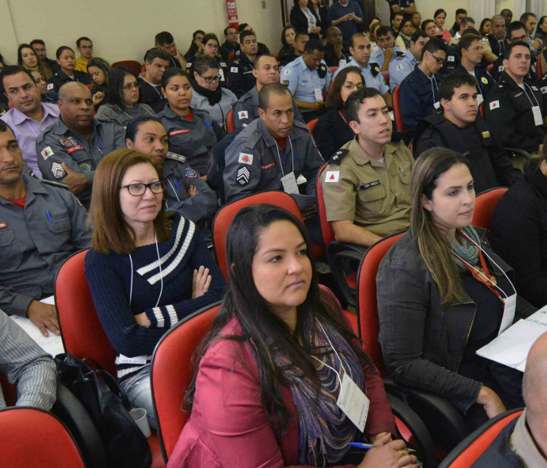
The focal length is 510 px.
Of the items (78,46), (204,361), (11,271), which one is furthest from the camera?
(78,46)

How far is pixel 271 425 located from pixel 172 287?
30.1 inches

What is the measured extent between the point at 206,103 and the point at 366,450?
11.9 feet

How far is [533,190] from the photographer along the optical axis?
193cm

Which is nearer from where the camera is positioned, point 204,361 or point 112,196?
point 204,361

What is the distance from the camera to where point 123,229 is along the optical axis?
1753 mm

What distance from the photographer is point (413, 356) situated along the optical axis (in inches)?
61.0

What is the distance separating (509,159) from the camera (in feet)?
11.7

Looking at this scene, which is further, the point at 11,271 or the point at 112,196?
the point at 11,271

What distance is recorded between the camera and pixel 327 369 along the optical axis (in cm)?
127

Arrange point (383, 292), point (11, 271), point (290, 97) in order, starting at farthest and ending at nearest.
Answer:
point (290, 97)
point (11, 271)
point (383, 292)

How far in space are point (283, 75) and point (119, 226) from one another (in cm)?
371

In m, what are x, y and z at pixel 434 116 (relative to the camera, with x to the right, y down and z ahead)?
(0.97, -0.70, 3.03)

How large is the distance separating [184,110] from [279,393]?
2.80 m

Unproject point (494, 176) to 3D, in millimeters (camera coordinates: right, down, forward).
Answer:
(1405, -369, 3226)

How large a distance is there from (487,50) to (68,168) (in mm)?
5739

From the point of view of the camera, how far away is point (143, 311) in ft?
5.77

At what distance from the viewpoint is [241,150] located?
293 cm

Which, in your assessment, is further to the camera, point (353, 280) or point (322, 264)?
point (322, 264)

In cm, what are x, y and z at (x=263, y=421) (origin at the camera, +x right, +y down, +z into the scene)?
(-2, 40, 112)

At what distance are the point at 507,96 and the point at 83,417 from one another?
11.8ft

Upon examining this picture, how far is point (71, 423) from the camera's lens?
144 cm

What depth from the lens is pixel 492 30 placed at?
727 cm
